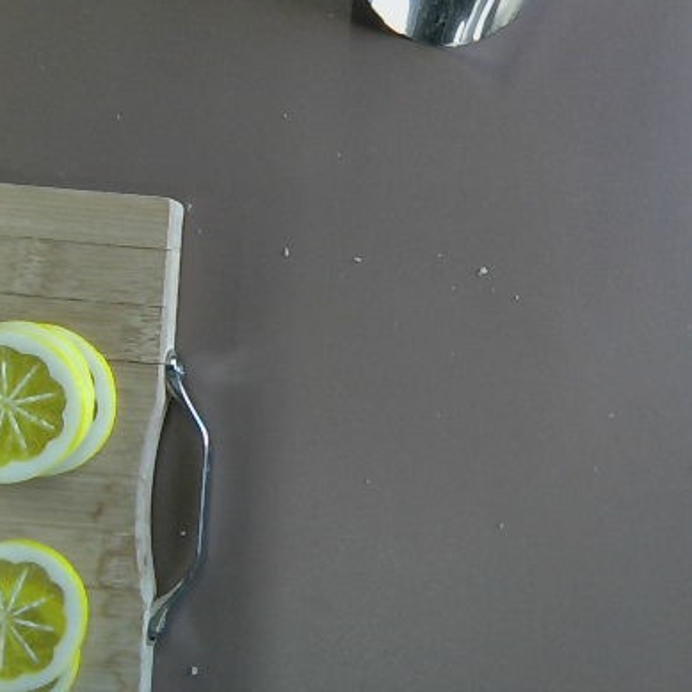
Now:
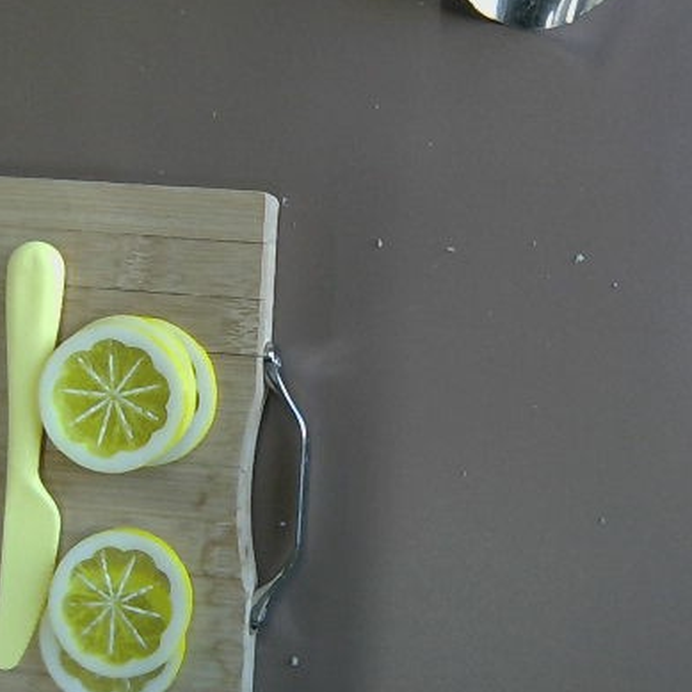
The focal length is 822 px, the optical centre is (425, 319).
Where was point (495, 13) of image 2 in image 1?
[404, 28]
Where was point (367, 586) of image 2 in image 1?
[269, 594]
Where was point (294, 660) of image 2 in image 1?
[193, 671]
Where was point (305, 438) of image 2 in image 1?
[207, 447]
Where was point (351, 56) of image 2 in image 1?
[260, 63]
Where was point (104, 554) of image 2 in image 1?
out of view
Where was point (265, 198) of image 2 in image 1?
[170, 204]
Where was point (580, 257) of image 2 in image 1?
[484, 270]
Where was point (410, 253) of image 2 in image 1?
[316, 263]
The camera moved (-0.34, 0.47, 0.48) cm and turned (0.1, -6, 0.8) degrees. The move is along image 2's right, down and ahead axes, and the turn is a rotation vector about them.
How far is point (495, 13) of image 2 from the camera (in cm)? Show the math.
Same point in image 1: (404, 28)
Lens distortion: small
With the camera's turn undone = (404, 28) rotated by (-0.1, 6, -0.8) degrees = (486, 29)
Disparity in y = 29 − 13 = 16 px
Pixels from centre = 29 − 319 = -290 px
Depth = (focal length × move down − pixels from centre × move ahead) ÷ disparity = (822 × 0.47 − (-290) × 0.48) ÷ 16 = (386.34 − (-139.2)) ÷ 16 = 525.54 ÷ 16 = 32.8 cm
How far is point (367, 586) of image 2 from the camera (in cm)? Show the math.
Same point in image 1: (269, 594)
Lens distortion: small
With the camera's turn undone = (269, 594) rotated by (-0.1, 6, -0.8) degrees = (360, 593)
Disparity in x = 360 − 367 = -7 px, too small to triangulate
Estimated depth ≈ 34.1 cm
